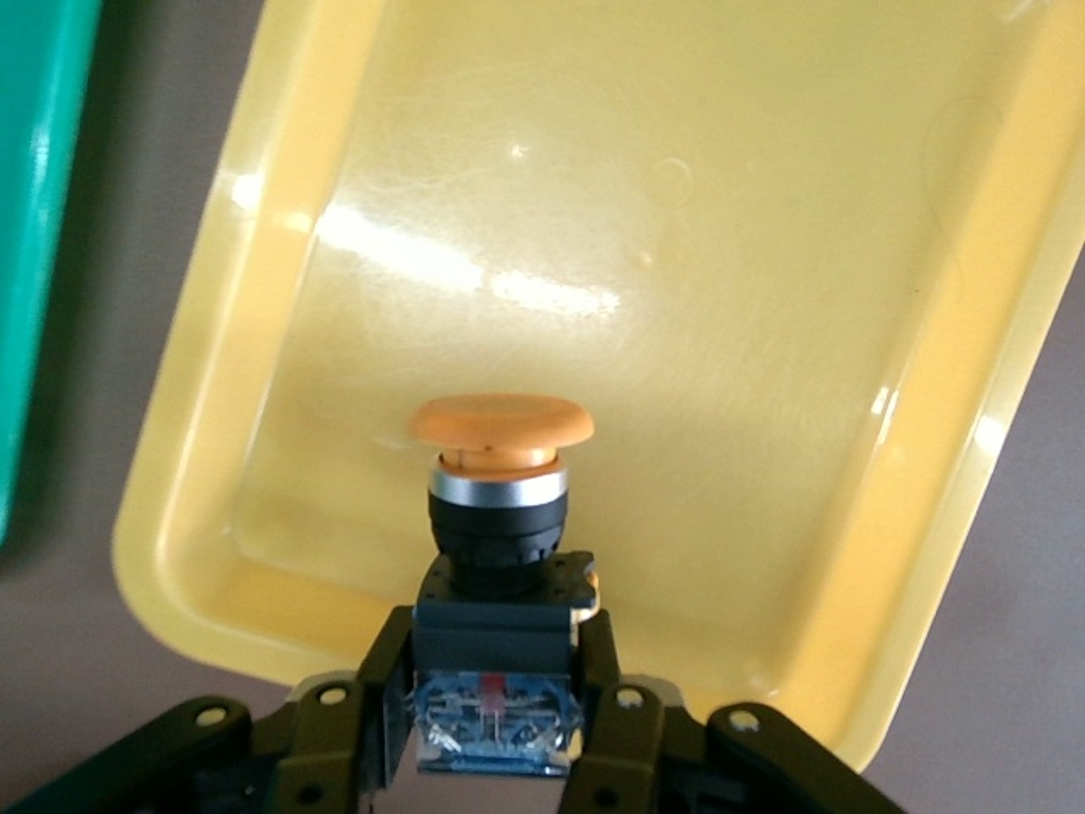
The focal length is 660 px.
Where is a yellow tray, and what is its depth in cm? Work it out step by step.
Position in the image: (773, 233)
Endpoints: (190, 270), (1019, 391)
Size in the image = sqrt((1019 - 190)**2 + (391 - 270)**2) = 838 px
Real size ~ 27.0 cm
Depth = focal length * real size / size in the image = 660 * 27.0 / 838 = 21.3 cm
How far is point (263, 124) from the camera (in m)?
0.187
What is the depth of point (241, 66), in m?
0.211
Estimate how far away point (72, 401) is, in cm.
21.6
